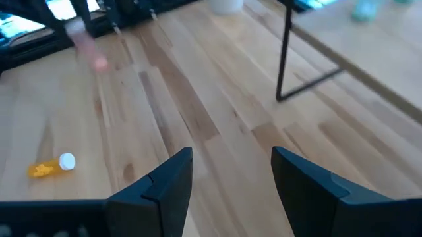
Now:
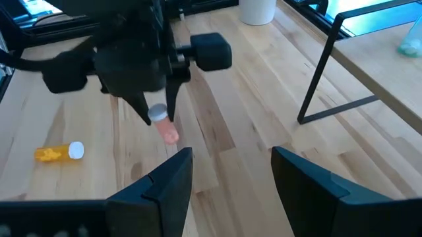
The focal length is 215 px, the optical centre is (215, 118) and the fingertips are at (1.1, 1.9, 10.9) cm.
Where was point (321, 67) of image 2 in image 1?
[285, 43]
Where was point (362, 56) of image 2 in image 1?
[319, 27]
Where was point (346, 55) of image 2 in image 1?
[304, 27]
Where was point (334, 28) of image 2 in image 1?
[287, 2]
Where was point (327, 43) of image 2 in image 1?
[286, 18]
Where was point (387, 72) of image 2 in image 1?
[342, 37]
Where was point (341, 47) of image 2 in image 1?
[298, 20]
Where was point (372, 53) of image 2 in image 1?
[329, 22]
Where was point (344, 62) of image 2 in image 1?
[303, 35]
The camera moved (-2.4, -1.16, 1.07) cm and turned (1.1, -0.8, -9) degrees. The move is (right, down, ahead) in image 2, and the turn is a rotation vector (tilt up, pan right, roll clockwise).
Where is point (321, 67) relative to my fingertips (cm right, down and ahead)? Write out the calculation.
Same point in image 1: (285, 43)
Lens distortion: small
With the camera's turn undone = (285, 43) rotated by (-1.1, 0.8, 9) degrees = (298, 59)
Disparity in x = 298 - 321 = -23 px
Pixels from centre = 298 - 215 = 83 px
Depth = (focal length · move right - pixels from centre · move ahead) / disparity = (215 · (-2.4) - 83 · 1.07) / (-23) = (-516 - 88.81) / (-23) = -604.81 / (-23) = 26.3 cm
Right of the camera ≈ 13.1 cm
Down from the camera ≈ -6.4 cm
Offset = (right, down, depth) - fingertips = (13.1, -6.4, 26.3) - (1.1, 1.9, 10.9) = (12.0, -8.3, 15.4) cm
Would closing now pinch that exact spot? no
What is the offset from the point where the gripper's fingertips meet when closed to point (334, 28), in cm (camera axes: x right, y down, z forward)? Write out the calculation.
Same point in image 1: (287, 2)
Lens distortion: small
With the camera's turn undone = (287, 2) rotated by (-1.1, 0.8, 9) degrees = (307, 19)
Disparity in x = 307 - 334 = -27 px
Pixels from centre = 307 - 215 = 92 px
Depth = (focal length · move right - pixels from centre · move ahead) / disparity = (215 · (-2.4) - 92 · 1.07) / (-27) = (-516 - 98.44) / (-27) = -614.44 / (-27) = 22.8 cm
Right of the camera ≈ 12.9 cm
Down from the camera ≈ -9.7 cm
Offset = (right, down, depth) - fingertips = (12.9, -9.7, 22.8) - (1.1, 1.9, 10.9) = (11.8, -11.6, 11.9) cm
Would closing now pinch that exact spot? no
